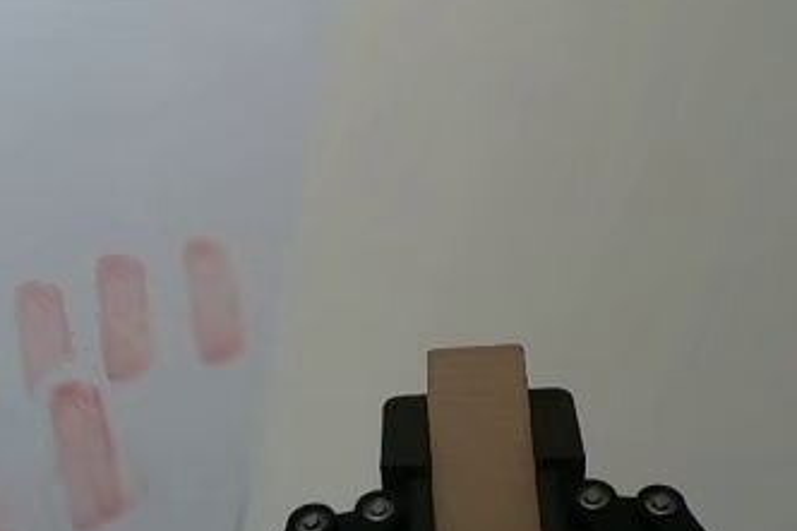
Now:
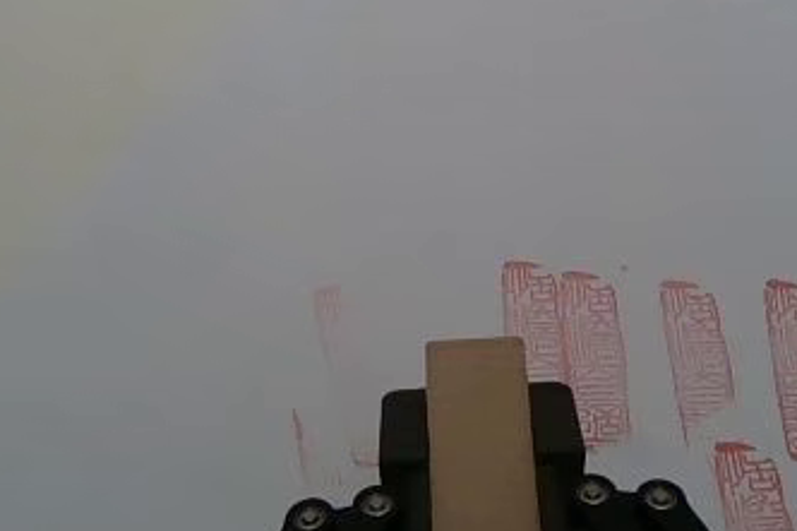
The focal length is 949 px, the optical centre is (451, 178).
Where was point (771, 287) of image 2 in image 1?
[102, 261]
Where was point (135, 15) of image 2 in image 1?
out of view
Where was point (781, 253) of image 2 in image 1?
[109, 244]
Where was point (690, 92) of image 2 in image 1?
[44, 152]
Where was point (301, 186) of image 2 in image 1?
out of view
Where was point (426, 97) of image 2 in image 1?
out of view
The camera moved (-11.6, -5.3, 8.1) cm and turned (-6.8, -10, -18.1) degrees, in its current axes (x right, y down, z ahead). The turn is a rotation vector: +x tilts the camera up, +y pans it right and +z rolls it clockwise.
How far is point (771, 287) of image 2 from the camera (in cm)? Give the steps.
Same point in image 1: (102, 261)
Lens distortion: small
Without the rotation = (102, 261) rotated by (6.8, 10, 18.1) degrees = (287, 66)
Parallax in x = 287 - 771 = -484 px
Pixels from centre = 287 - 451 = -164 px
Depth = (focal length * move right - pixels from centre * move ahead) / parallax = (949 * (-11.6) - (-164) * 8.1) / (-484) = (-11008.4 - (-1328.4)) / (-484) = -9680 / (-484) = 20.0 cm
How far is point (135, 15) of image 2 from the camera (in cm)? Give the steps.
Same point in image 1: out of view, so can't triangulate
Depth by eye ≈ 23.2 cm
